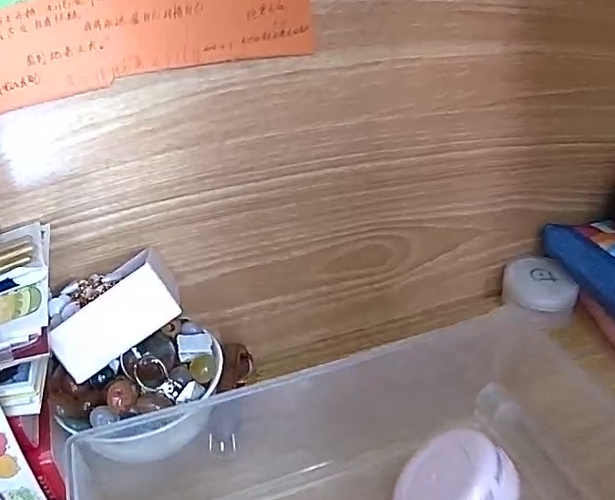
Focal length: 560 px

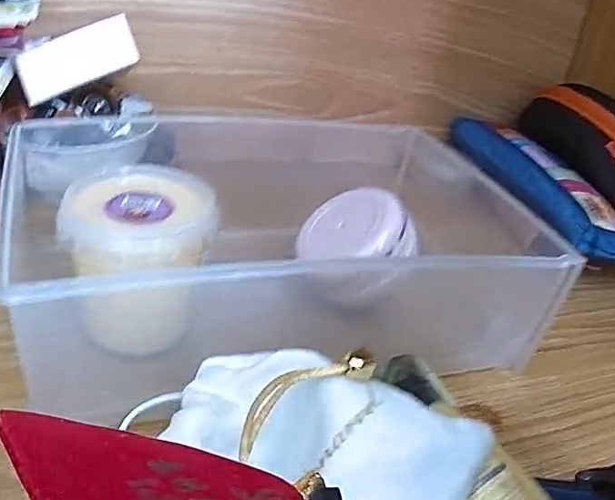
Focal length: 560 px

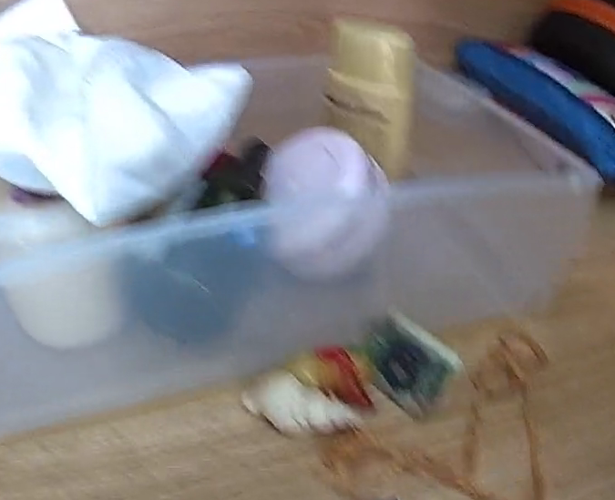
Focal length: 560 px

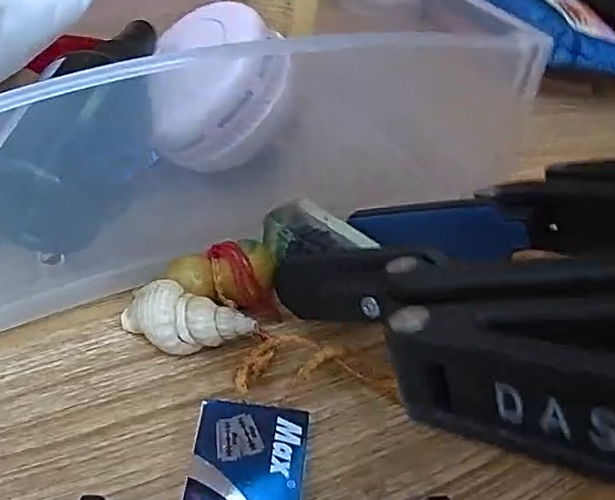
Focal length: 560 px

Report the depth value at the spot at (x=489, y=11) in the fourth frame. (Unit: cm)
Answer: The camera is 18.0 centimeters from the spot at (x=489, y=11) in the fourth frame.
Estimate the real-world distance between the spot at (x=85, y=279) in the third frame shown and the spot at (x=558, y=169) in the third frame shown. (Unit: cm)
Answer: 18.4 centimeters or so.
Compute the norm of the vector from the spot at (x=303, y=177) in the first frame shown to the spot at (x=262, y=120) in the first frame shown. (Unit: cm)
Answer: They're about 4.8 centimeters apart.
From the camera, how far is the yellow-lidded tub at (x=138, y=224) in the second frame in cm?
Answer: The yellow-lidded tub at (x=138, y=224) in the second frame sits about 21.4 centimeters away.
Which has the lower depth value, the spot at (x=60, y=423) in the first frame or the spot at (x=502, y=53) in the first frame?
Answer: The spot at (x=60, y=423) in the first frame is closer to the camera.
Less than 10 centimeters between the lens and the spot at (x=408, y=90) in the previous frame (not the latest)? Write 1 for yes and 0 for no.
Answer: 0
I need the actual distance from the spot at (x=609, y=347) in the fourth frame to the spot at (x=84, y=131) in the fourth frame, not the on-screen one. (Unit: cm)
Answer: Around 11.4 centimeters, point to point.
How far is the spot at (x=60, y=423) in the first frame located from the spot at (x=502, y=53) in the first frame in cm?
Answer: About 37.6 centimeters apart.
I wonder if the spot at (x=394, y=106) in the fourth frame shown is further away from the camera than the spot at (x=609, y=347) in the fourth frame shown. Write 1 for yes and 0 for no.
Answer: 1
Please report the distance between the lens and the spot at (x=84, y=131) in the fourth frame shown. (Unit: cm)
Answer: It's about 12.1 centimeters away.
